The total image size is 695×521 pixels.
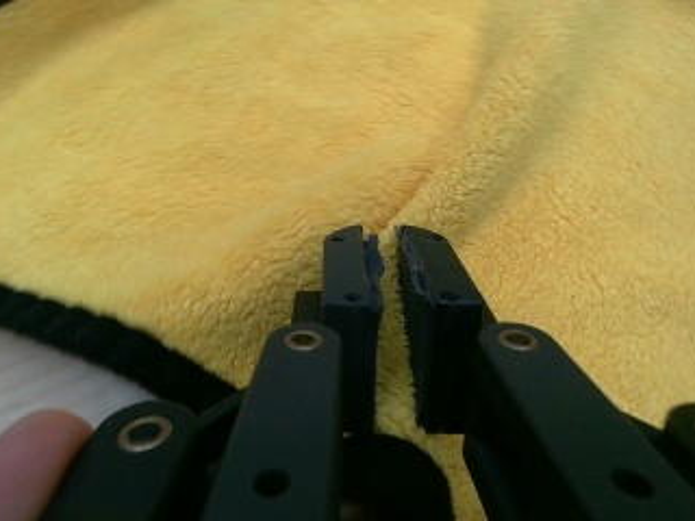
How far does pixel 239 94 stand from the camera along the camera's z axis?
0.156 meters

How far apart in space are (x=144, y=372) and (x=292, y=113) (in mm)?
91

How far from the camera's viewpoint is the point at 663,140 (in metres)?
0.139

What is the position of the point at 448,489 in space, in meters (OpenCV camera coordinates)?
(0.018, 0.041, 0.084)

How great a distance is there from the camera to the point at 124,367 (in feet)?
0.315

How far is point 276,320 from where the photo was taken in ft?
0.330

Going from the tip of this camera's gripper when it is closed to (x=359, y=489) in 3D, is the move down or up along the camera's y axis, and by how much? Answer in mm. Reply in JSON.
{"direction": "down", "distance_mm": 38}

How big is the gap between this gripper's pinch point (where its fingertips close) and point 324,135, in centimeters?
5.2

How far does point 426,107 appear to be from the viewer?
0.148 m

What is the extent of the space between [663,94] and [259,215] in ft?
0.441

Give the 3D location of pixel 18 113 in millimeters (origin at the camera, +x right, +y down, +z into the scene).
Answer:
(-108, -48, 150)

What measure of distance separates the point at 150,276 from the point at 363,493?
0.214 ft

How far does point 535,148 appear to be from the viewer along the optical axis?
0.444 ft

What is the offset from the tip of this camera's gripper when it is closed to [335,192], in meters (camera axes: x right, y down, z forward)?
(-0.010, -0.020, 0.009)

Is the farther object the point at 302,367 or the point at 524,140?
the point at 524,140

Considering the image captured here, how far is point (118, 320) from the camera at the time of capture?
0.329ft

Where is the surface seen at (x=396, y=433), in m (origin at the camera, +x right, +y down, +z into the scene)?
(0.009, 0.032, 0.089)

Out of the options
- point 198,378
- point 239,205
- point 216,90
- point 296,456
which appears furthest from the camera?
point 216,90

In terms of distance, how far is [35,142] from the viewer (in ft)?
0.469

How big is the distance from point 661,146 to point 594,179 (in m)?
0.027

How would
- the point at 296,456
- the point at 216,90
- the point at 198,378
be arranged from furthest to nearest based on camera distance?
the point at 216,90 → the point at 198,378 → the point at 296,456

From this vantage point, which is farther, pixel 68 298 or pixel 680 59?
pixel 680 59

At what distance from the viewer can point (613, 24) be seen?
0.168m

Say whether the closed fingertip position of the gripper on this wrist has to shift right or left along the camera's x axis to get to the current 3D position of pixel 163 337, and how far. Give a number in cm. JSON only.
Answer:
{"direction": "left", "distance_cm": 4.6}

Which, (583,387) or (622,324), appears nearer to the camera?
(583,387)

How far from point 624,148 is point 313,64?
0.101 metres
